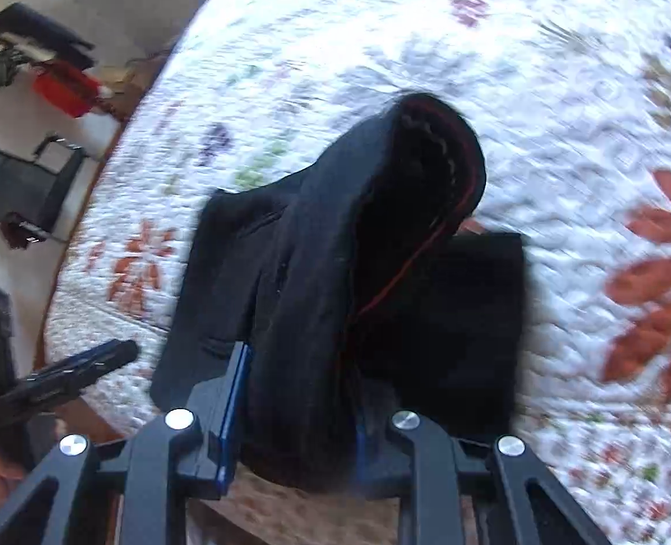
The surface at 555,392 is at a depth of 18 cm.
The distance separating the surface at 60,176 and the surface at 443,355 is roughly 202 cm.
The surface at 568,439 has a depth from the camera of 16 cm.
The estimated distance from the surface at 568,439 to the surface at 555,392 is 3 cm.
